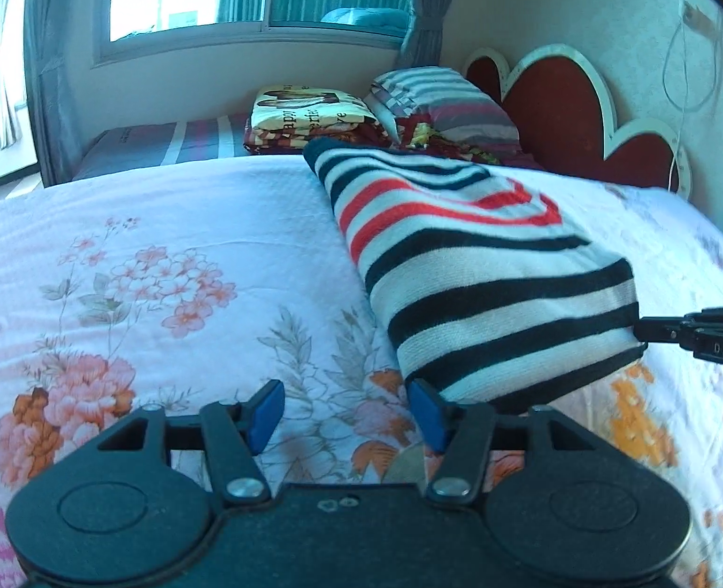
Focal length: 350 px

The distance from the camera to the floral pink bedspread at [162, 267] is 217 mm.
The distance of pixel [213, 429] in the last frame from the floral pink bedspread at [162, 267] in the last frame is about 176 mm.
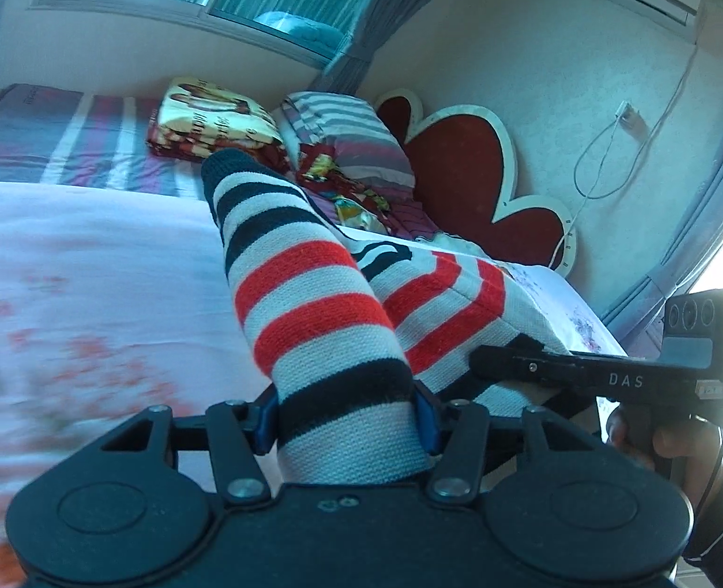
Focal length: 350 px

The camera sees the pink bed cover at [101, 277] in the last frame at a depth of 200 mm.
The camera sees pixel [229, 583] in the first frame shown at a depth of 37 mm.
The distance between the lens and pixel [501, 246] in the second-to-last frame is 227 mm.
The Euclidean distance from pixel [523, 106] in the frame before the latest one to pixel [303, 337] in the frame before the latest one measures 1693 mm.
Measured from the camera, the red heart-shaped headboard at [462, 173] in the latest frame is 1495 mm away.
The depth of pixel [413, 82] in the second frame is 1743 mm.
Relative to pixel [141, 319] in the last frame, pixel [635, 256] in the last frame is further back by 829 mm.
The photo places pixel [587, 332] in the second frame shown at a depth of 783 mm.
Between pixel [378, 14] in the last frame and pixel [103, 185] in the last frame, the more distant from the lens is pixel [378, 14] in the last frame.
